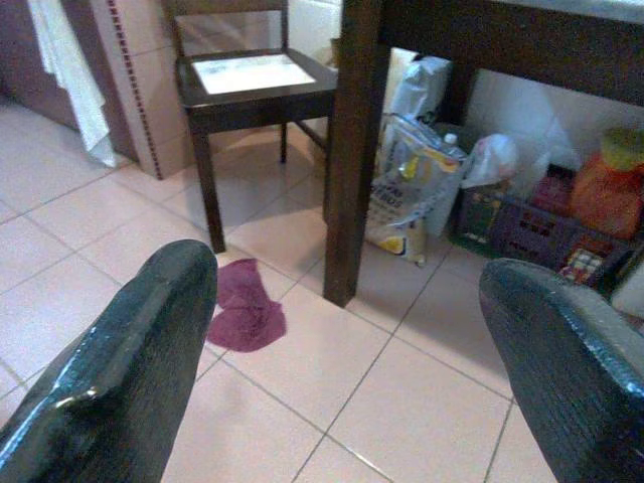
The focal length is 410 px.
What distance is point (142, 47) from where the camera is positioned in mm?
1109

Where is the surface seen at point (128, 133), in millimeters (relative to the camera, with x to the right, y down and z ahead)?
(-630, -346, 1299)

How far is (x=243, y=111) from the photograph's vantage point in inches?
35.62

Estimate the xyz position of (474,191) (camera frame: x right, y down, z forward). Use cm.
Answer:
(40.5, -13.4, 109.8)

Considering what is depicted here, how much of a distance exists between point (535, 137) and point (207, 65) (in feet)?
3.065

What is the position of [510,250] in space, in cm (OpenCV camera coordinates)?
(52.0, 2.5, 113.4)

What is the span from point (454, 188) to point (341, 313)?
453 millimetres

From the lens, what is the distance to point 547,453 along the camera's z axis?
74 millimetres

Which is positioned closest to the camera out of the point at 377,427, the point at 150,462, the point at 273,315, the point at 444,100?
the point at 150,462

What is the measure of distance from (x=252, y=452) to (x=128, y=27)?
106.8 cm

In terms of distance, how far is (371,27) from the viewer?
0.580m

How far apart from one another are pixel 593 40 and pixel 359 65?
0.995 ft

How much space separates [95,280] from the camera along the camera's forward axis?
40.10 inches

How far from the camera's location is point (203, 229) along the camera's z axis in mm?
1175

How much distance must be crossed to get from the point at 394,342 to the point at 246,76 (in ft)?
2.408

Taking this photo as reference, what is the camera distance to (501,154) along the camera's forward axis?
1.042 metres

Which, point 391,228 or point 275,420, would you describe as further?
point 391,228

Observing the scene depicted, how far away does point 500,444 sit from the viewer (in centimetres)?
78.0

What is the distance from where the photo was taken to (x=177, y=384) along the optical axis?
0.250ft

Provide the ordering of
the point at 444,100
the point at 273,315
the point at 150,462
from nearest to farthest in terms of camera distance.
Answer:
the point at 150,462
the point at 273,315
the point at 444,100

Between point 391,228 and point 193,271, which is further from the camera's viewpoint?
point 391,228

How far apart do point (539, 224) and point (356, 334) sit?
0.556m

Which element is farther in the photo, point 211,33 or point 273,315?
point 211,33
